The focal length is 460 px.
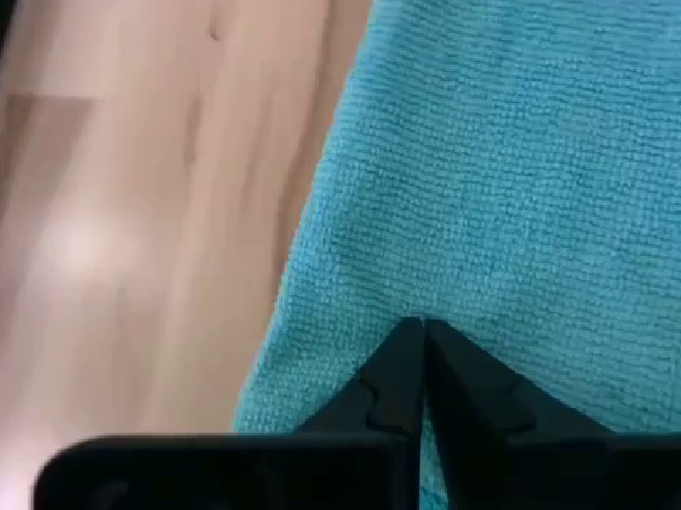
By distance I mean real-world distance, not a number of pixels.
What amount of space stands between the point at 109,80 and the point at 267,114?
6.2cm

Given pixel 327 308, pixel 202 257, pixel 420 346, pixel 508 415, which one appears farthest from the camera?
pixel 202 257

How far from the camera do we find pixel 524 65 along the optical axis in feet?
0.365

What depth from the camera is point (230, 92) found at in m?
0.140

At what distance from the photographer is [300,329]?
11.1 centimetres

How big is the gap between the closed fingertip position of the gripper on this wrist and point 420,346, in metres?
0.021

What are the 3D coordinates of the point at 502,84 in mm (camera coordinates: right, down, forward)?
(41, -43, 112)

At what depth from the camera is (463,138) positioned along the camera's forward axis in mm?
112

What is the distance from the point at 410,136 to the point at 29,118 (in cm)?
13.7

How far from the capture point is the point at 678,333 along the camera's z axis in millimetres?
90

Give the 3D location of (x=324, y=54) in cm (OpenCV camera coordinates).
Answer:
(-0.4, -5.7, 13.1)

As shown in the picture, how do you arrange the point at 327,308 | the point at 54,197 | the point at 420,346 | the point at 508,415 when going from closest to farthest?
the point at 508,415, the point at 420,346, the point at 327,308, the point at 54,197

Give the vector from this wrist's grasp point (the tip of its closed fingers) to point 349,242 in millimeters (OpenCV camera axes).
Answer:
(-18, -23, 3)

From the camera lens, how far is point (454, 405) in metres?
0.076

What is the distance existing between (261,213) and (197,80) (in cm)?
5.0

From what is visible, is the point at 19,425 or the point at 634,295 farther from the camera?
the point at 19,425

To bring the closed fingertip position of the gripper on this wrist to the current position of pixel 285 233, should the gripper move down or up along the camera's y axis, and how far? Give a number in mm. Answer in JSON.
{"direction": "up", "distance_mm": 26}

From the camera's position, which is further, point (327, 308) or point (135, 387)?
point (135, 387)

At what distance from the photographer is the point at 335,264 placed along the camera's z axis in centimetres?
11.1

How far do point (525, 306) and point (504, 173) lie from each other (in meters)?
0.032

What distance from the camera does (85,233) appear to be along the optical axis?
0.151 m

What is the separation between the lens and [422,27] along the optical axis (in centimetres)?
11.6

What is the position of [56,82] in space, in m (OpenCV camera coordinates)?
(-0.097, -0.059, 0.166)

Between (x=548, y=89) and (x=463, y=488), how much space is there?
92mm

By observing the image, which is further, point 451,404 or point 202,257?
point 202,257

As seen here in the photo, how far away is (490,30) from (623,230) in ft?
0.197

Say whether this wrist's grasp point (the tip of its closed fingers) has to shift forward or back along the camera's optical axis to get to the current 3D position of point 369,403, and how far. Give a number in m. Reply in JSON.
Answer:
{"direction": "back", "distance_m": 0.043}
